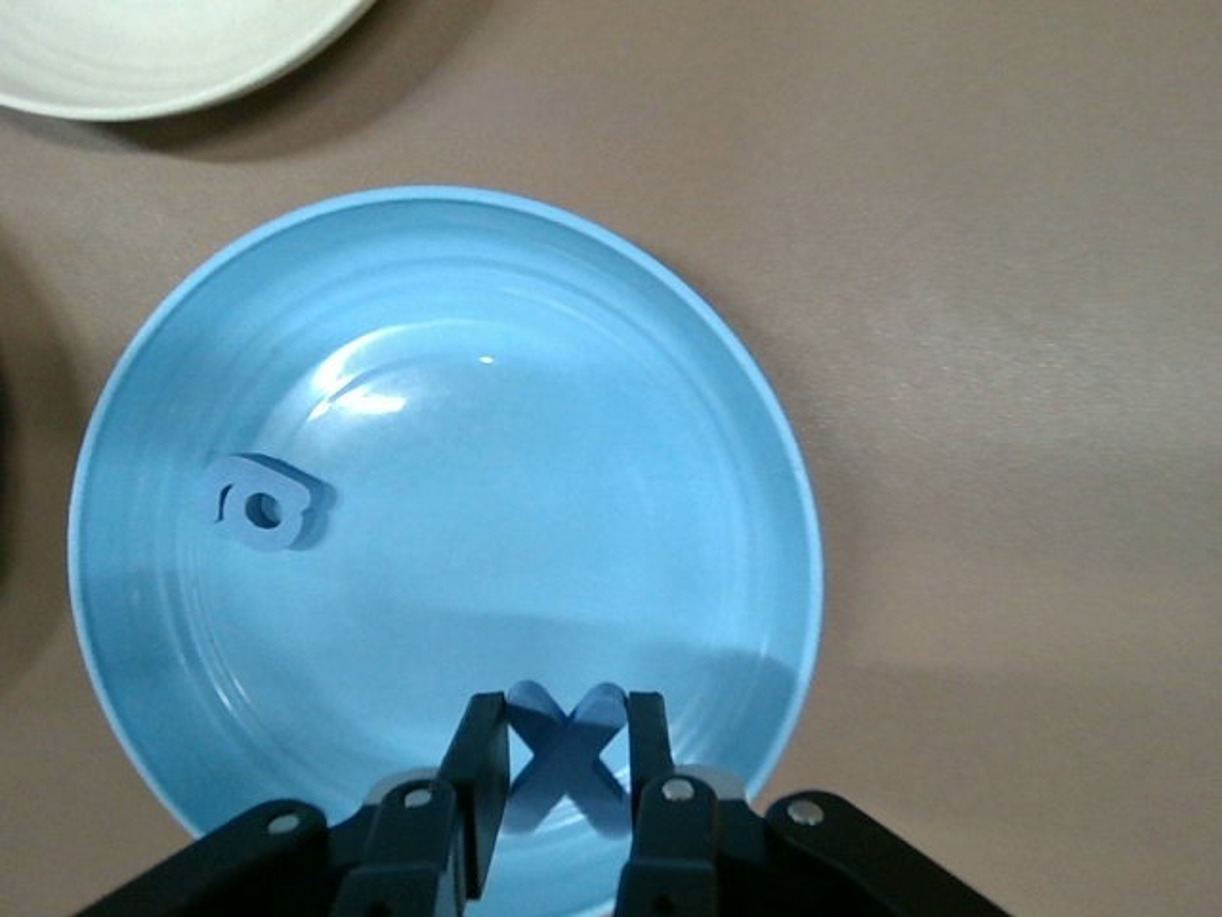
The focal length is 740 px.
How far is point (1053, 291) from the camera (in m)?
0.20
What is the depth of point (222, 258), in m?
0.19
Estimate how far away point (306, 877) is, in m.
0.10
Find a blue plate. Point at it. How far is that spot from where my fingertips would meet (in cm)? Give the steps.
Where the fingertips would meet: at (566, 730), depth: about 16.4 cm
Blue plate: at (575, 365), depth: about 20.3 cm
Ahead = object depth - fingertip depth = 20.3 - 16.4 = 3.9 cm
Right of the fingertips: about 0.0 cm
Down from the fingertips: about -8.6 cm
Straight-line distance = sqrt(ahead^2 + right^2 + down^2) = sqrt(3.9^2 + 0.0^2 + (-8.6)^2) = 9.4 cm
